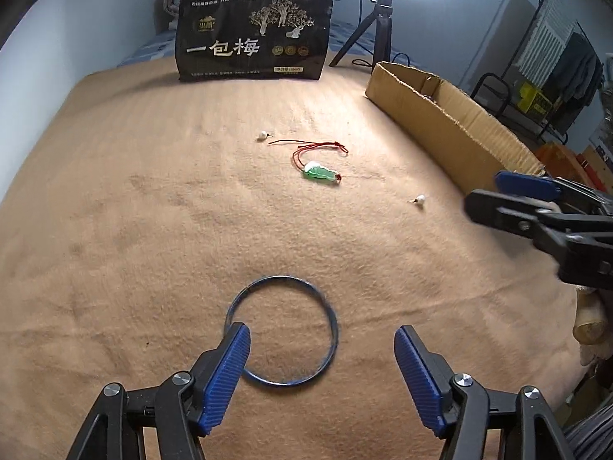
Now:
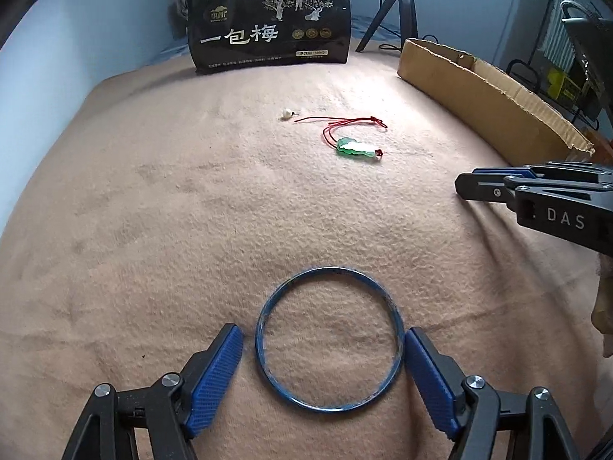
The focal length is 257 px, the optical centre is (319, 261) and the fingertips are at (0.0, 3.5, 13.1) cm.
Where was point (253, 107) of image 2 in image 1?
[232, 126]
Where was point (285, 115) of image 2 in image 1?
[261, 137]
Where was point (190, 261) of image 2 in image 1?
[184, 266]
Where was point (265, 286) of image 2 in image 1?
[245, 285]
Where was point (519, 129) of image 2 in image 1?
[469, 154]
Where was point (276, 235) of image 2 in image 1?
[253, 246]
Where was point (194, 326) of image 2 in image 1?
[189, 316]
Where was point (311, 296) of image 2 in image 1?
[280, 294]
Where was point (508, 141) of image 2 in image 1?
[458, 164]
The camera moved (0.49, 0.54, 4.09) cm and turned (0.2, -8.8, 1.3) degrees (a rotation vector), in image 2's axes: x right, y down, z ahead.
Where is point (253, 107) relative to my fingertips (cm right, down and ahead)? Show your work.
In image 1: (232, 126)
Lens distortion: too large to triangulate
Depth ≈ 21.1 cm
Right of the camera ≈ -6.4 cm
Down from the camera ≈ -14.9 cm
Offset = (right, down, depth) - fingertips = (-6.4, -14.9, 21.1) - (0.0, 3.5, 13.1) = (-6.4, -18.4, 8.0) cm
Would closing now pinch that exact spot? no
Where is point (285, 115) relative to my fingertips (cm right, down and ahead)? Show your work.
In image 1: (261, 137)
Lens distortion: too large to triangulate
Depth ≈ 19.8 cm
Right of the camera ≈ -3.0 cm
Down from the camera ≈ -12.8 cm
Offset = (right, down, depth) - fingertips = (-3.0, -12.8, 19.8) - (0.0, 3.5, 13.1) = (-3.0, -16.3, 6.7) cm
Would closing now pinch that exact spot? no
